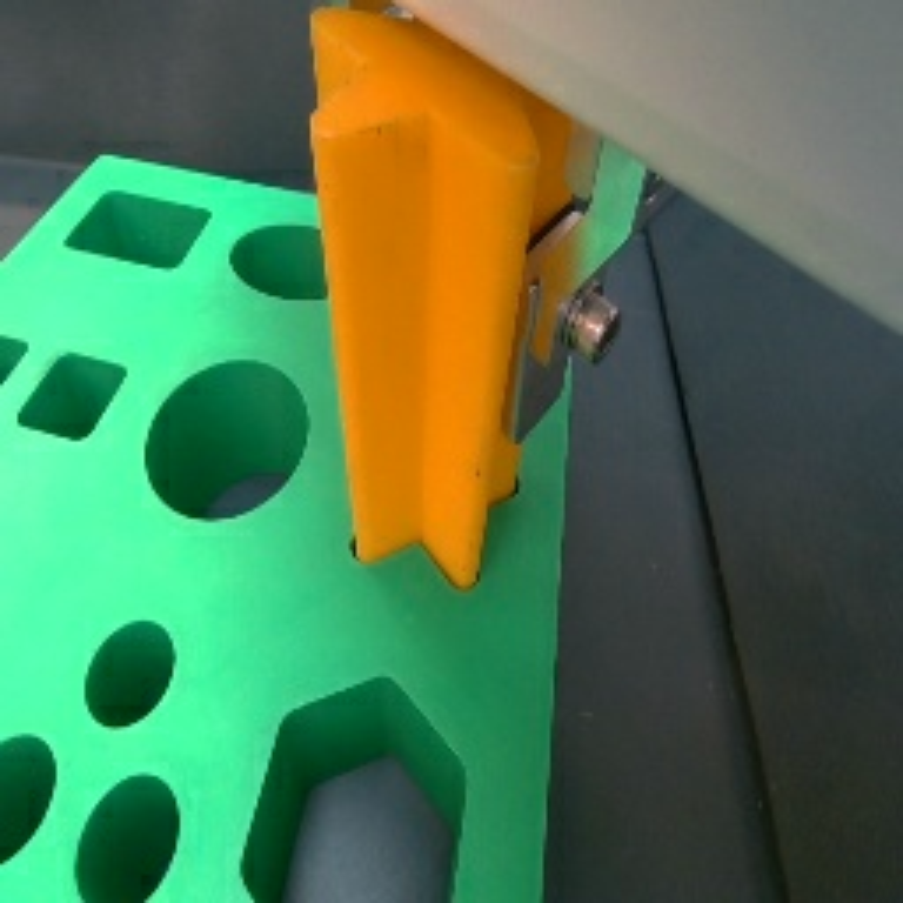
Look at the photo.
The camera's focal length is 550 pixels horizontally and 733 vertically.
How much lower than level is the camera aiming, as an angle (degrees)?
~51 deg
